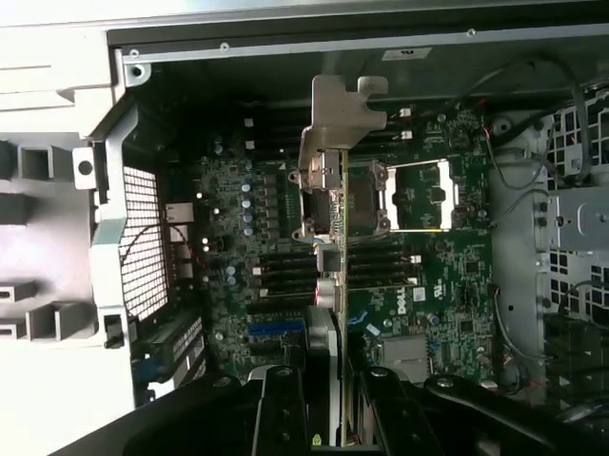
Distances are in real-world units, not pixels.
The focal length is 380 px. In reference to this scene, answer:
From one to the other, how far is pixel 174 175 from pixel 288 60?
0.582 feet

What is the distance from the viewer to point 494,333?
0.370 meters

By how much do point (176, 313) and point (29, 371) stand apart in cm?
19.6

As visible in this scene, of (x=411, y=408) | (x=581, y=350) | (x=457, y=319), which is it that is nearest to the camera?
(x=411, y=408)

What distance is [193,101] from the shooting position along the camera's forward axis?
0.309 meters

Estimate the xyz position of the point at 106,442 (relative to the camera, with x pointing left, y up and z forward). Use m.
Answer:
(0.040, -0.043, 0.075)

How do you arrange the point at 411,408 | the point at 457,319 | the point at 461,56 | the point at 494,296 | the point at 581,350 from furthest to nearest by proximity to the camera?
1. the point at 457,319
2. the point at 494,296
3. the point at 581,350
4. the point at 461,56
5. the point at 411,408

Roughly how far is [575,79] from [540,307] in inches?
8.98

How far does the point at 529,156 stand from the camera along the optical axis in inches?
14.64

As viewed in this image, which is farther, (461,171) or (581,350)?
(461,171)

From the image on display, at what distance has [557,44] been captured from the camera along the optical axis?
9.14 inches

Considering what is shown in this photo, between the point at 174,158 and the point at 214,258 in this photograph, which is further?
the point at 214,258

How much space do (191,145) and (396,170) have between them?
0.193 meters

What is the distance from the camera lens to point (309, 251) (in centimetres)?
35.9

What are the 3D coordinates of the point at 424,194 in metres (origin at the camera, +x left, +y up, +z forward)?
(-0.117, 0.037, 0.361)

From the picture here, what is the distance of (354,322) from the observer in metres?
0.353

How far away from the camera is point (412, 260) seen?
348 mm

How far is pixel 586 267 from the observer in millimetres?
329

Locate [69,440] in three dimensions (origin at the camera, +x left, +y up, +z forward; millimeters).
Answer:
(241, -215, 382)

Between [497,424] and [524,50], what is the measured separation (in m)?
0.247

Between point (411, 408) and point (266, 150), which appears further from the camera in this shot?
point (266, 150)

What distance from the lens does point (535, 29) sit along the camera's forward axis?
210 millimetres

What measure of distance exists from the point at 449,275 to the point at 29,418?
17.79 inches
